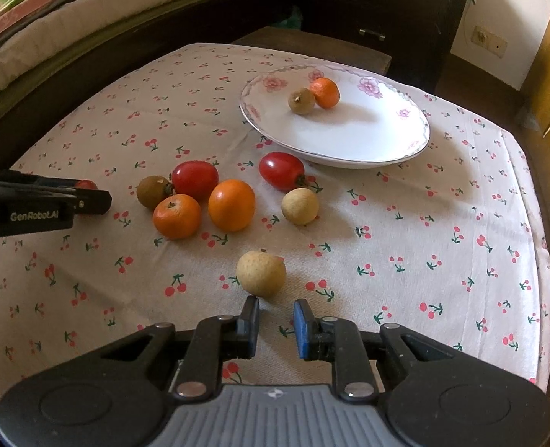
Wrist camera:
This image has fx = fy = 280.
Prompt: Estimate depth: the spot at pixel column 124, row 36. Measure in mm. Return JSON.
Response: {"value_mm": 339}

Prompt: How far is the spot at pixel column 402, row 350 away from the spot at pixel column 434, row 243? Measure in mm. Return JSON.
Response: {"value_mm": 159}

Prompt: How far is the spot at pixel column 113, row 181 from where the picture was taken? Measure in mm. Return JSON.
Response: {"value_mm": 228}

Prompt: Tell me how much more distant the spot at pixel column 483, row 305 is than the spot at pixel column 402, row 350. Measure in mm. Return JSON.
Response: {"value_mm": 97}

Prompt: how far away is the spot at pixel column 499, row 136 from the camera in this shot
Measure in mm. Return JSON.
Response: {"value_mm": 303}

